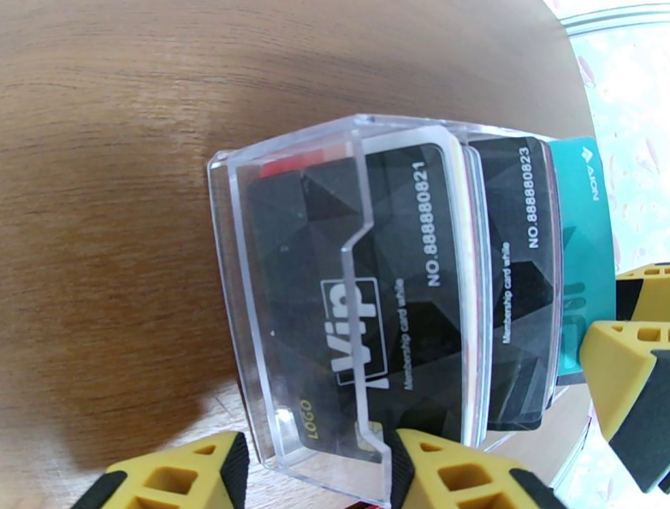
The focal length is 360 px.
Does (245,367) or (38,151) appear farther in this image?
(245,367)

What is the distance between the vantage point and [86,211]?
0.245 ft

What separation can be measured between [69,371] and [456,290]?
3.82 inches

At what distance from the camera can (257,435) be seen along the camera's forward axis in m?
0.103

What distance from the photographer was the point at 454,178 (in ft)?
0.214

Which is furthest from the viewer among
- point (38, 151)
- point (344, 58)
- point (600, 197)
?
point (344, 58)

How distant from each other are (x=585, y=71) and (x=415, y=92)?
0.579 meters

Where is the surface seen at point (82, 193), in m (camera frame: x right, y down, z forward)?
(-0.064, -0.016, 0.074)

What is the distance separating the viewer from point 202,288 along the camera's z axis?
95 mm

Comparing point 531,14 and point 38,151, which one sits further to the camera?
point 531,14

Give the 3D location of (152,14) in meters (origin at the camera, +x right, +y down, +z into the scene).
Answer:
(-0.054, -0.074, 0.079)

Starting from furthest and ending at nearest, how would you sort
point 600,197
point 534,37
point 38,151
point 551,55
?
point 551,55 > point 534,37 > point 600,197 > point 38,151

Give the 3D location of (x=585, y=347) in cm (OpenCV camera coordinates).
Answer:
(8.9, 3.2, 10.0)

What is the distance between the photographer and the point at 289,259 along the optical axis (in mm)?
87

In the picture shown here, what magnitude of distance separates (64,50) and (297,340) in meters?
0.107

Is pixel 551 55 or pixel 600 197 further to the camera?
pixel 551 55

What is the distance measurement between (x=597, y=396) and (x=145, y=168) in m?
0.160

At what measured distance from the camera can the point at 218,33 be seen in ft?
0.302

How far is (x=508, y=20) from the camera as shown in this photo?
21.5cm

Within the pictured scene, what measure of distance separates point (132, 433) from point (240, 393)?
0.121 feet

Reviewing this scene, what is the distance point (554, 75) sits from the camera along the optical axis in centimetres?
27.2

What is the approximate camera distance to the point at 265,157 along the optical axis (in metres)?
0.087

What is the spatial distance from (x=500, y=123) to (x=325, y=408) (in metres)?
0.184
